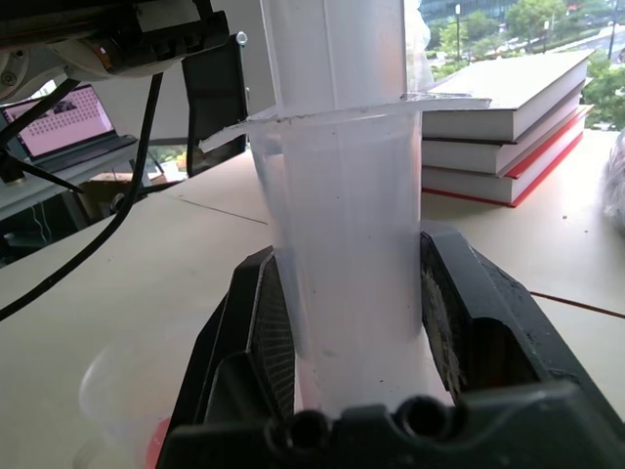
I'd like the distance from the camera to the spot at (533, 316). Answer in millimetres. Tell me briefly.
63 mm, roughly.

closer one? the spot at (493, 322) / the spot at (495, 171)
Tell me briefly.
The spot at (493, 322).

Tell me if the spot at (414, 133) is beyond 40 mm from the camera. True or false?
true

